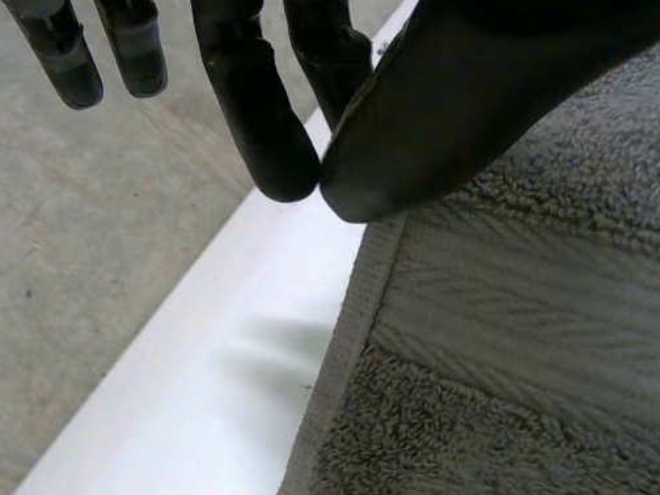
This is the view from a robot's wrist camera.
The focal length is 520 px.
> Depth order question: does the surface at (118, 398) come after the surface at (108, 54) going away from the camera? (yes/no)
no
> Ranking the surface at (147, 108) and the surface at (15, 377) by distance from the camera, which comes out farther?
the surface at (147, 108)
> Identify the one closer to the camera: the surface at (80, 424) or the surface at (208, 118).
the surface at (80, 424)
